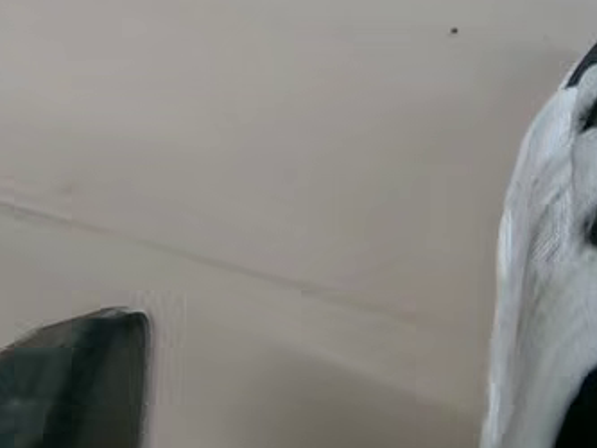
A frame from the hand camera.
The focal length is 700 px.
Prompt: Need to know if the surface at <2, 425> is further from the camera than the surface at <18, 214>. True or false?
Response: false

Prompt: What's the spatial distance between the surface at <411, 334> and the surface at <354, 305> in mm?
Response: 15

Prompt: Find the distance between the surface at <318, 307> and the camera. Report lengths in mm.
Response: 161

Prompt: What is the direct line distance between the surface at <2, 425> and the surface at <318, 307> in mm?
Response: 103

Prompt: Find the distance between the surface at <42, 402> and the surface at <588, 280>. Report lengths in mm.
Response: 67

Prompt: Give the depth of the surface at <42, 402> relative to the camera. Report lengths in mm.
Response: 66

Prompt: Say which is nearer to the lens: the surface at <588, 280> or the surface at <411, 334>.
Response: surface at <588, 280>

